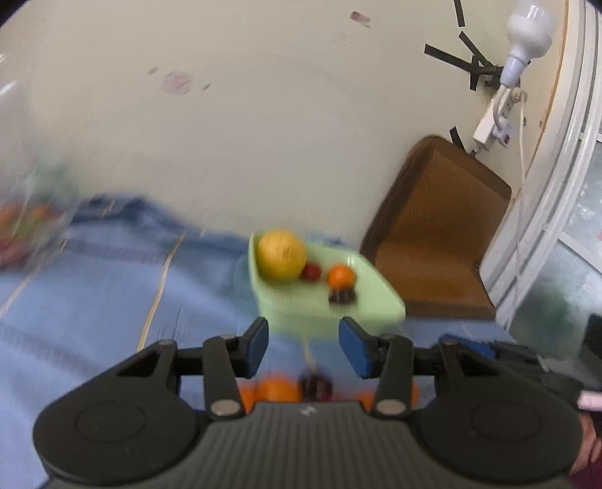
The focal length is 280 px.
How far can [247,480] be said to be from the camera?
1.48 inches

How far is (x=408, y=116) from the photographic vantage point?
0.378m

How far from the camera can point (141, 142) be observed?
0.295 m

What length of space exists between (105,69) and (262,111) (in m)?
0.228

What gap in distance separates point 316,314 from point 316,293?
0.125 meters

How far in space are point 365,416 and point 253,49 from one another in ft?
1.239

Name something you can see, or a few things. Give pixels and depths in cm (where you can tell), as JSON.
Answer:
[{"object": "dark red fruit", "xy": [316, 386], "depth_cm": 20.7}, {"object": "small red fruit", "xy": [311, 272], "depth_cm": 38.4}, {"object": "pale green basket", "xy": [376, 305]}, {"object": "big yellow fruit", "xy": [281, 255], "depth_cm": 33.2}, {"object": "clear plastic bag", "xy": [26, 226]}]

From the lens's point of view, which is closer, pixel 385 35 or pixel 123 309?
pixel 123 309

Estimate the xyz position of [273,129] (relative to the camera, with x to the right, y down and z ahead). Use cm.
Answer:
(-4.6, -17.1, 34.2)

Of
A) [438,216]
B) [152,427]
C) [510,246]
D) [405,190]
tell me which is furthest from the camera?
[510,246]

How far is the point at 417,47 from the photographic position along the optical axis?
1.037ft

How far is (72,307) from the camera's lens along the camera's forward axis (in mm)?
188

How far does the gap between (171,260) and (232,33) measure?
11.44 inches

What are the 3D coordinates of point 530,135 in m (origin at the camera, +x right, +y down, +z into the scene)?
(0.536, -0.297, 0.467)

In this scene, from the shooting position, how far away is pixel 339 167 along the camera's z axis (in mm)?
398

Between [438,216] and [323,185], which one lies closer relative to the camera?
[323,185]

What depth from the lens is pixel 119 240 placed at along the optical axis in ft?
0.946

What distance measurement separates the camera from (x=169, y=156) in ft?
1.049
